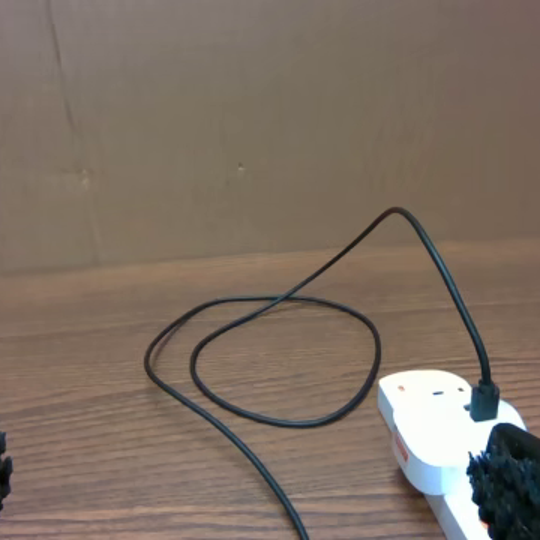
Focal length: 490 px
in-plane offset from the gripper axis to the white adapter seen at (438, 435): right 0.102 m / down 0.121 m
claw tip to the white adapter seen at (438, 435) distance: 0.205 m
